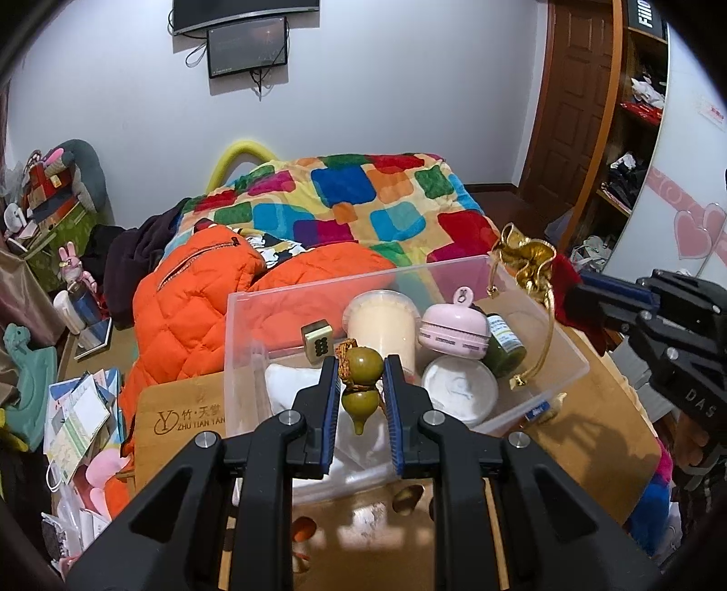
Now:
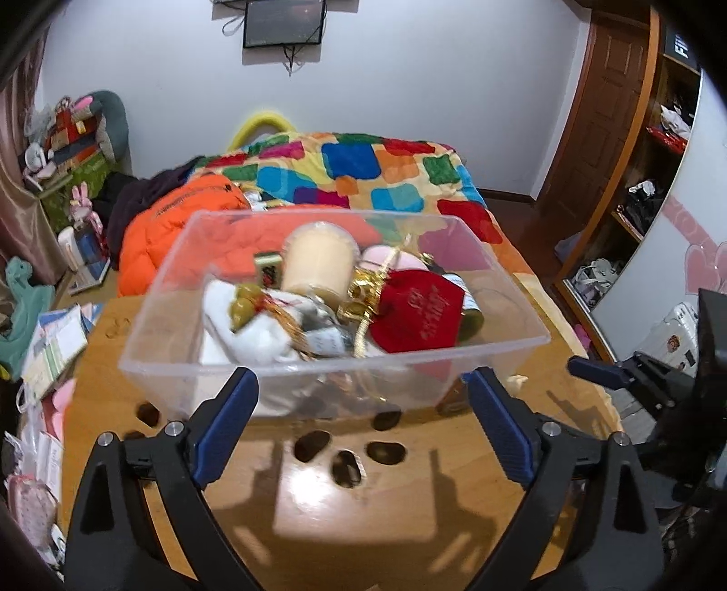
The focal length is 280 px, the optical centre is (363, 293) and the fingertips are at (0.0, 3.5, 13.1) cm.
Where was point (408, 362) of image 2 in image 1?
[498, 425]
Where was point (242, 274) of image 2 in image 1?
[285, 346]
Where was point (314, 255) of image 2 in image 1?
[379, 329]
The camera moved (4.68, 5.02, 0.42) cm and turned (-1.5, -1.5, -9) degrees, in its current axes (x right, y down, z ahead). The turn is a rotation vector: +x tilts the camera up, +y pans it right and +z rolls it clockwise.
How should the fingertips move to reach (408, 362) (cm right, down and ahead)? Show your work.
Same point in image 1: (498, 425)
Lens distortion: too large to triangulate
Estimated depth ≈ 12.9 cm
Right of the camera = (x − centre x) × depth / focal length = (408 − 363) × 12.9 / 280 = 2.1 cm
Down from the camera = (y − centre y) × depth / focal length = (362 − 293) × 12.9 / 280 = 3.2 cm
From the fingertips = (right, down, depth) − fingertips = (2.1, 3.2, 12.9) − (0.0, 3.5, 13.1) = (2.1, -0.3, -0.2) cm
Between the fingers? maybe
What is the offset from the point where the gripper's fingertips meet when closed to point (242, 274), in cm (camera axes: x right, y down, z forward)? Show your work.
Same point in image 1: (285, 346)
Lens distortion: too large to triangulate
Estimated depth ≈ 25.4 cm
Right of the camera ≈ -11.8 cm
Down from the camera ≈ -1.9 cm
From the fingertips = (right, down, depth) − fingertips = (-11.8, -1.9, 25.4) − (0.0, 3.5, 13.1) = (-11.8, -5.4, 12.3) cm
Between the fingers? no
